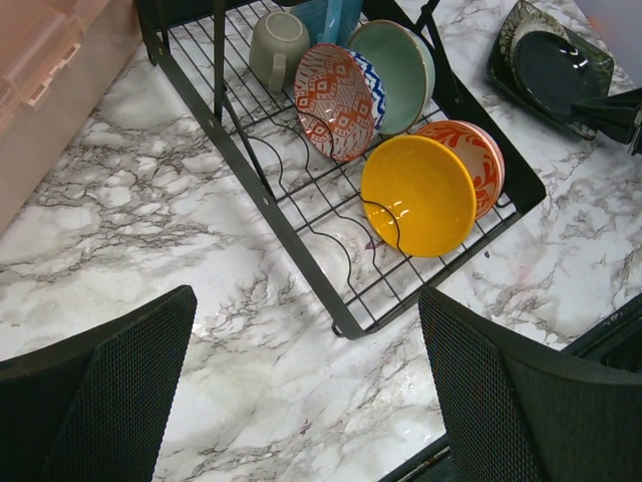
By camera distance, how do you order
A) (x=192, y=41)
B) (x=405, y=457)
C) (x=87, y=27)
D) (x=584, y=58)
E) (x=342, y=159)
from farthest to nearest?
(x=584, y=58) > (x=192, y=41) > (x=342, y=159) > (x=405, y=457) > (x=87, y=27)

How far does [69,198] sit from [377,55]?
1.143 feet

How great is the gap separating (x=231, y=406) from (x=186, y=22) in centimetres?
42.2

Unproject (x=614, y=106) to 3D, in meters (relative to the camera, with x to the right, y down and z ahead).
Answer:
(0.396, -0.189, 0.529)

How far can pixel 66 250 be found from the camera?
1.191ft

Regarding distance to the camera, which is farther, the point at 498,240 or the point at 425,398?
the point at 498,240

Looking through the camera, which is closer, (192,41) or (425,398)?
(425,398)

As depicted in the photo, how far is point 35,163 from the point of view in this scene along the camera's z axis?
34.6 centimetres

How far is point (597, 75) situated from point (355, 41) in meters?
0.426

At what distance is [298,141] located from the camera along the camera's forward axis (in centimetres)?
45.8

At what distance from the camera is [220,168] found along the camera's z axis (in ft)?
1.398

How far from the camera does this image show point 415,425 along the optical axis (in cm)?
39.3

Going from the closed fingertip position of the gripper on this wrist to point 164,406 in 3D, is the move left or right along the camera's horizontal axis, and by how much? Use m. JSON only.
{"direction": "left", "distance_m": 0.043}

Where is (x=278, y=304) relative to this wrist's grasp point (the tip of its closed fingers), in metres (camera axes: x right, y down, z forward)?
(-0.039, 0.040, 0.247)

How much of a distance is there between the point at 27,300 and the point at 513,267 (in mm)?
514

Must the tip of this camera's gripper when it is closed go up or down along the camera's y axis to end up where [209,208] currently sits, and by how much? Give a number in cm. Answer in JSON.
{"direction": "up", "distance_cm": 5.8}

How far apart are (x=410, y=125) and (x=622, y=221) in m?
0.367

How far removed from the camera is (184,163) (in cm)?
41.8

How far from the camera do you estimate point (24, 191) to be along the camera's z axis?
350mm

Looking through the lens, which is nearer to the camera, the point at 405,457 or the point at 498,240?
the point at 405,457

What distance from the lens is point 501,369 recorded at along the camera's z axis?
0.081 meters

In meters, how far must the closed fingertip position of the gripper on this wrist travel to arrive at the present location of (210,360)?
0.253

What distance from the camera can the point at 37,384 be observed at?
0.222 feet

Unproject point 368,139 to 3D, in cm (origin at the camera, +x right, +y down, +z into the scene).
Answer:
(4.5, -10.8, 39.7)

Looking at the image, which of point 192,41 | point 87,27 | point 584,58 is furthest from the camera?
point 584,58

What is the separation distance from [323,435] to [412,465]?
0.095 meters

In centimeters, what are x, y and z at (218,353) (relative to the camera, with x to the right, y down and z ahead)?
(-9.9, 10.1, 36.8)
